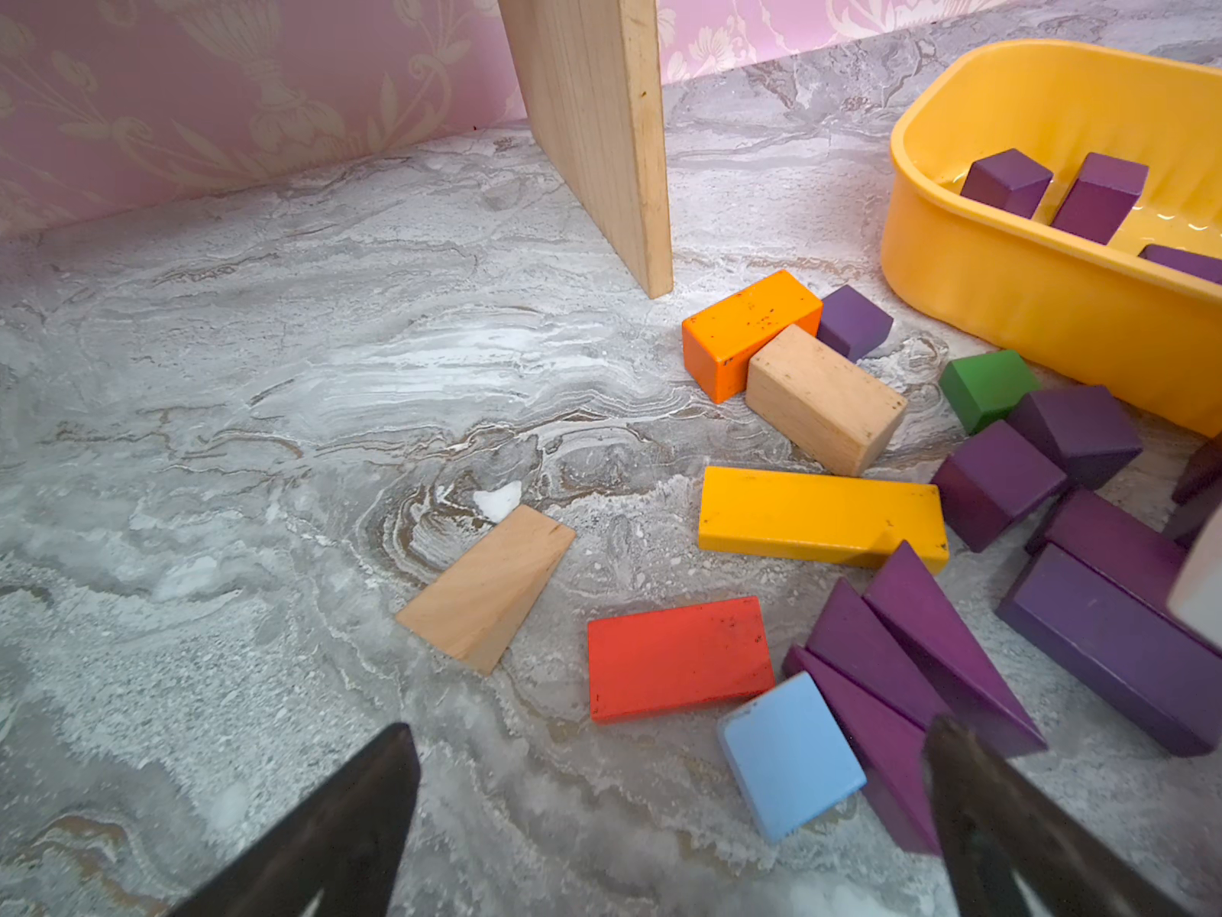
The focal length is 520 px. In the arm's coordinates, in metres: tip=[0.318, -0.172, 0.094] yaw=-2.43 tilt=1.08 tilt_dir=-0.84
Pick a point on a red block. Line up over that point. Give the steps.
Red block: at (678, 656)
Where the gripper would land: (681, 780)
Error right in the picture ~ 0.000 m
Error up in the picture ~ 0.033 m
Picture right, in the arm's axes = (cos(yaw), sin(yaw)) = (cos(-2.43), sin(-2.43)) = (-0.757, -0.653)
Picture up, in the arm's axes = (-sin(yaw), cos(yaw)) = (0.653, -0.757)
Move = error right * picture right + error up * picture up = 0.000 * (-0.757, -0.653) + 0.033 * (0.653, -0.757) = (0.022, -0.025) m
New position = tip + move = (0.318, -0.172) + (0.022, -0.025) = (0.340, -0.197) m
Distance to move = sqrt(0.022**2 + (-0.025)**2) = 0.033 m
Lined up already (within 0.02 m)? 0.033 >= 0.02, so no
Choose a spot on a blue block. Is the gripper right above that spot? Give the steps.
Blue block: at (789, 755)
Where the gripper would land: (681, 780)
Error right in the picture ~ 0.030 m
Error up in the picture ~ 0.004 m
Picture right, in the arm's axes = (cos(yaw), sin(yaw)) = (cos(-2.43), sin(-2.43)) = (-0.757, -0.653)
Picture up, in the arm's axes = (-sin(yaw), cos(yaw)) = (0.653, -0.757)
Move = error right * picture right + error up * picture up = 0.030 * (-0.757, -0.653) + 0.004 * (0.653, -0.757) = (-0.020, -0.023) m
New position = tip + move = (0.318, -0.172) + (-0.020, -0.023) = (0.298, -0.195) m
Distance to move = sqrt((-0.020)**2 + (-0.023)**2) = 0.030 m
Lined up (within 0.02 m)? 0.030 >= 0.02, so no
